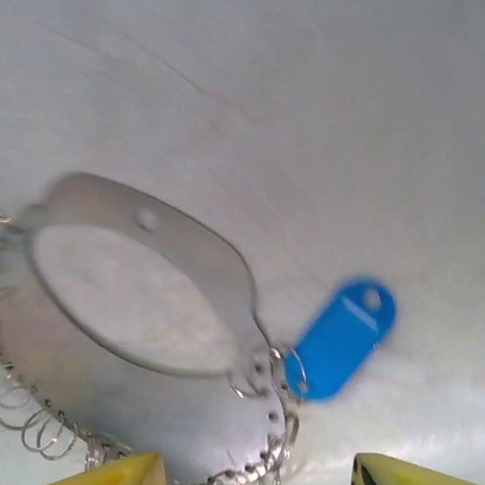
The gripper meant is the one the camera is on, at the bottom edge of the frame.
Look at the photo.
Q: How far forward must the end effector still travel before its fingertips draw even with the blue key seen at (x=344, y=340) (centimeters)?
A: The gripper's remaining advance to be level with the blue key seen at (x=344, y=340) is 7.7 centimeters.
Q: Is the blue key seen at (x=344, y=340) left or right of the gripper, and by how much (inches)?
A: Laterally, the blue key seen at (x=344, y=340) lies away from the gripper tips by 1.2 inches to the right.
